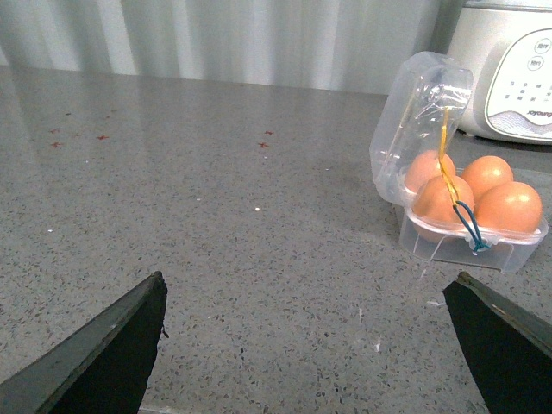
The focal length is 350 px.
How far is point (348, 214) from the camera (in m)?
0.319
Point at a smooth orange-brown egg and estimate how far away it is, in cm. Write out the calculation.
Location: (511, 207)
Edges: (506, 230), (511, 181)
Apparent span = √((511 − 506)² + (230 − 181)²) = 49 px
Physical span ≈ 3.7 cm
Distance from the camera = focal length × physical span / apparent span = 350 × 3.7 / 49 = 26.4 cm
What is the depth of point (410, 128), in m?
0.243
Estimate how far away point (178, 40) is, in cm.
71.9
